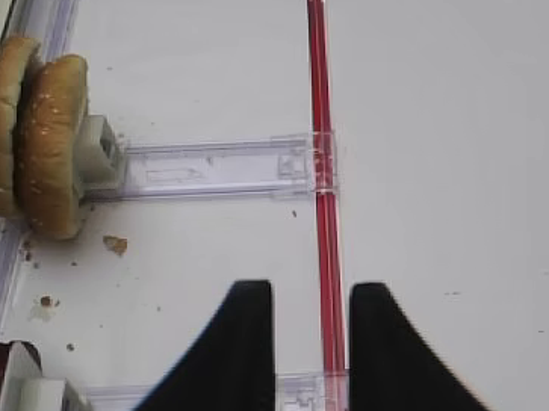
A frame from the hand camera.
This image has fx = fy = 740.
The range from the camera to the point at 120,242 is 0.390m.
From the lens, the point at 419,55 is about 0.446m away.
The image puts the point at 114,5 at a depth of 0.486m.
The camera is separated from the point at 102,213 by 0.400m.
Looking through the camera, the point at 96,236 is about 0.393m away.
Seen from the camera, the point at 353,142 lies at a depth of 0.414m.
